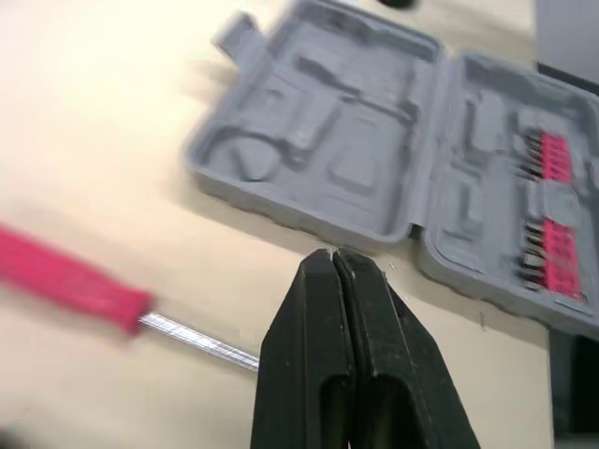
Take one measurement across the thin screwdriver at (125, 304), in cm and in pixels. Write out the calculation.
Physical span ≈ 1.7 cm
Endpoints: (117, 325), (132, 288)
Apparent span = √((132 - 117)² + (325 - 288)²) = 40 px
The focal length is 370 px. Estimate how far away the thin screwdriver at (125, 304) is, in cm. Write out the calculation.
Distance = focal length × physical span / apparent span = 370 × 1.7 / 40 = 15.7 cm
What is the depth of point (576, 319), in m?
0.174
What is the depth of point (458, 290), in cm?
19.5
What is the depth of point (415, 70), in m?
0.263
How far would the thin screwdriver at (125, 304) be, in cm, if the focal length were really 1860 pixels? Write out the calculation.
Distance = focal length × physical span / apparent span = 1860 × 1.7 / 40 = 79.0 cm
